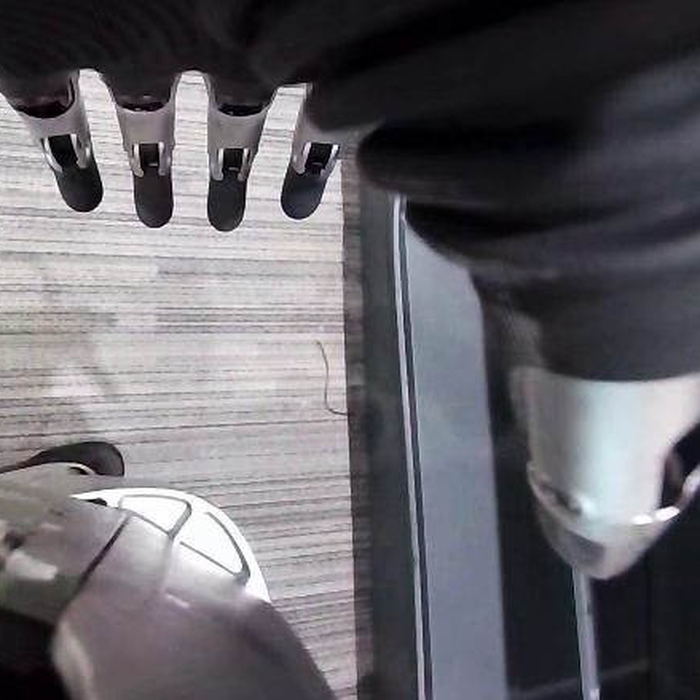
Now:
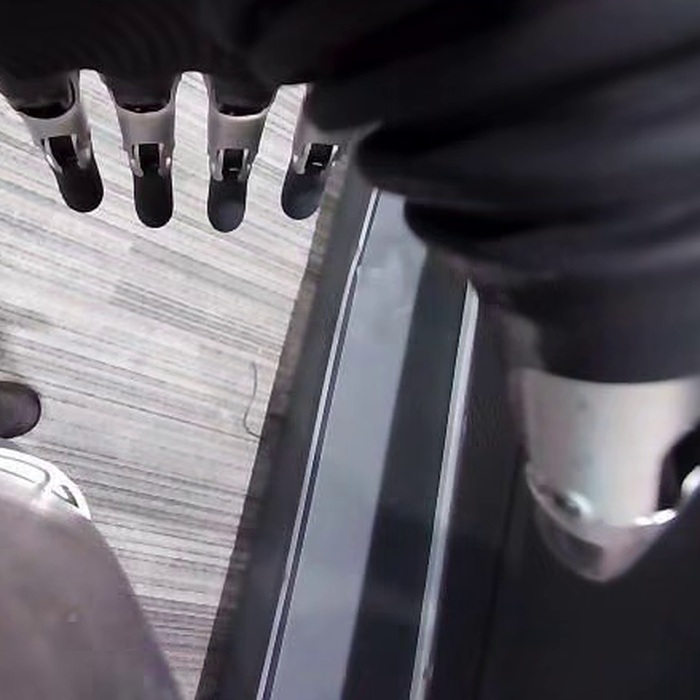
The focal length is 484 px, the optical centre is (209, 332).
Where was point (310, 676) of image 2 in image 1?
[467, 644]
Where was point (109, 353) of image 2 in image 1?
[170, 381]
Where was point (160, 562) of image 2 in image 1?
[283, 563]
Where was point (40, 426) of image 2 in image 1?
[129, 471]
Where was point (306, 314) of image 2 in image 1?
[358, 273]
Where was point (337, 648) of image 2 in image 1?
[488, 610]
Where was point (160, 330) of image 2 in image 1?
[212, 342]
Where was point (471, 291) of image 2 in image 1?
hidden
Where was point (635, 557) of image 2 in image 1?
on the gripper
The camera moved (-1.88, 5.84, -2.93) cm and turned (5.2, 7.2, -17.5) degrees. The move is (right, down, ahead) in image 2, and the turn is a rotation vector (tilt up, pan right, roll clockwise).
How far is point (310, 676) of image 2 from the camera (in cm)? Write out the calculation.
Same point in image 1: (467, 644)
Lens distortion: small
Corrected for the turn = (467, 644) rotated by (-5.2, -7.2, 17.5) degrees = (297, 751)
Disparity in y = 751 - 676 = 75 px
Pixels from centre = 751 - 332 = 419 px
Depth = (focal length · move down - pixels from centre · move ahead) / disparity = (484 · 5.84 - 419 · (-2.93)) / 75 = (2826.56 - (-1227.67)) / 75 = 4054.23 / 75 = 54.1 cm
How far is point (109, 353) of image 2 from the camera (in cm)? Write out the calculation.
Same point in image 1: (170, 381)
Lens distortion: small
Corrected for the turn = (170, 381) rotated by (-5.2, -7.2, 17.5) degrees = (88, 403)
Disparity in y = 403 - 353 = 50 px
Pixels from centre = 403 - 332 = 71 px
Depth = (focal length · move down - pixels from centre · move ahead) / disparity = (484 · 5.84 - 71 · (-2.93)) / 50 = (2826.56 - (-208.03)) / 50 = 3034.59 / 50 = 60.7 cm
